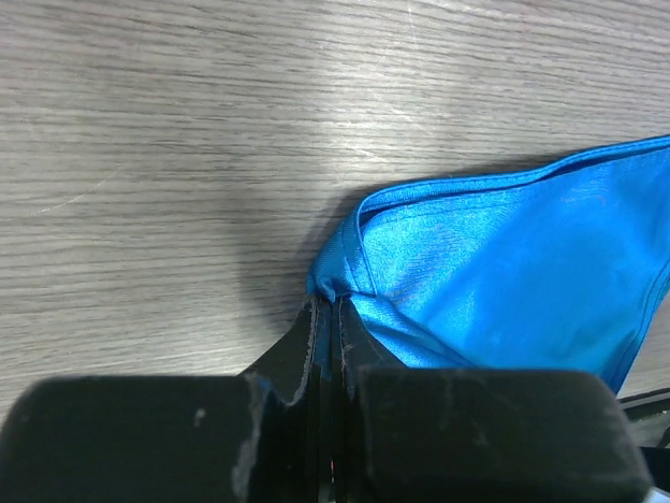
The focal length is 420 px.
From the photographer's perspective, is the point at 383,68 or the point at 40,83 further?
the point at 383,68

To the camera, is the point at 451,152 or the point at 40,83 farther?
the point at 451,152

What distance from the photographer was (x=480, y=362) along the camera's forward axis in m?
0.205

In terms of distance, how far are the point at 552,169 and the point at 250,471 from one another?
155mm

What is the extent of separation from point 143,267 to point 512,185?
5.00 inches

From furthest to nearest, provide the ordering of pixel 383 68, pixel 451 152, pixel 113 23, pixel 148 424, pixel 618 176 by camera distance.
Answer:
pixel 618 176, pixel 451 152, pixel 383 68, pixel 113 23, pixel 148 424

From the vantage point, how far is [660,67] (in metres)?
0.143

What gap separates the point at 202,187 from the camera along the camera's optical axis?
0.387ft

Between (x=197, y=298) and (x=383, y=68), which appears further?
(x=197, y=298)

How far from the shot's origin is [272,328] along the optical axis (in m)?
0.157

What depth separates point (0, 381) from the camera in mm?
134

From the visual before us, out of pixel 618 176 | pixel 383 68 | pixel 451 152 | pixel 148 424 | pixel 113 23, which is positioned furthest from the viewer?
pixel 618 176

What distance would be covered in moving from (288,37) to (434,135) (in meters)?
0.054

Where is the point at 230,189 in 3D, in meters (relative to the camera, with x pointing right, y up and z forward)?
(-0.030, 0.018, 0.121)

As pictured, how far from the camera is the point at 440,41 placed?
0.377 ft

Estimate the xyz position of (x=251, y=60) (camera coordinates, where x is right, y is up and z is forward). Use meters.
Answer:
(-0.020, 0.047, 0.104)

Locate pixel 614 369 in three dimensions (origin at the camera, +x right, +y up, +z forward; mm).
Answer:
(176, -74, 261)

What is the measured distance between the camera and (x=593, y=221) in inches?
7.04

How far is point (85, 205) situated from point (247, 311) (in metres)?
0.061

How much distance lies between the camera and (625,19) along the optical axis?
128mm

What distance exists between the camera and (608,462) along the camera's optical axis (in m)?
0.030

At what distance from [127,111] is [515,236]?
0.466ft

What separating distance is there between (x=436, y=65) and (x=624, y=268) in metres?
0.156
